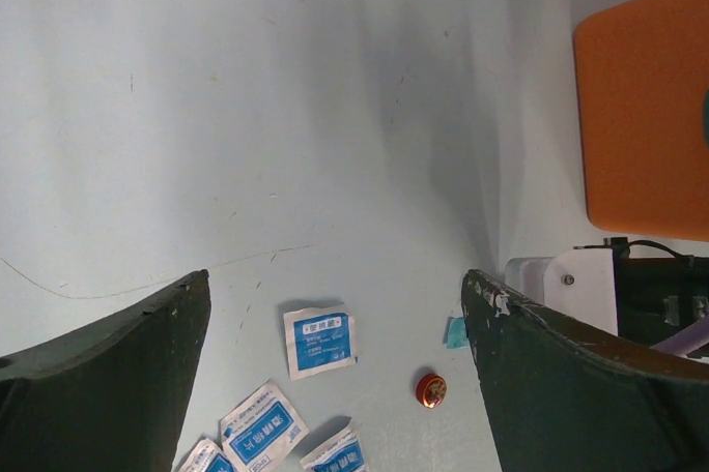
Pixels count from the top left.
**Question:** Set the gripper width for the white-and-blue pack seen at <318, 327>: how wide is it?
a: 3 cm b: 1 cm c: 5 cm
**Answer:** c: 5 cm

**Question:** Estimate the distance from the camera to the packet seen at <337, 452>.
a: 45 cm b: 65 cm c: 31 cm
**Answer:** c: 31 cm

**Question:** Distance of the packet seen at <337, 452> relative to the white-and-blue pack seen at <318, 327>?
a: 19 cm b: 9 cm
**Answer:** b: 9 cm

